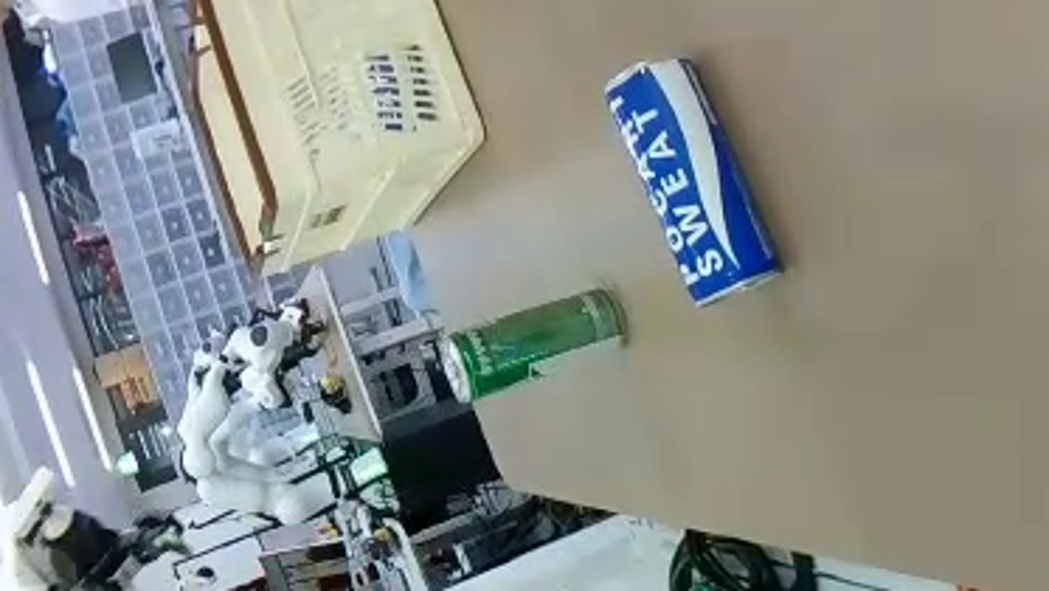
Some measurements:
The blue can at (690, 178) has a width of 1.9 in.
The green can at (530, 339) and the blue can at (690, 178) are 9.4 in apart.
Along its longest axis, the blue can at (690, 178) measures 5.0 in.
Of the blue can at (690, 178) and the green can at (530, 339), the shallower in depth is the blue can.
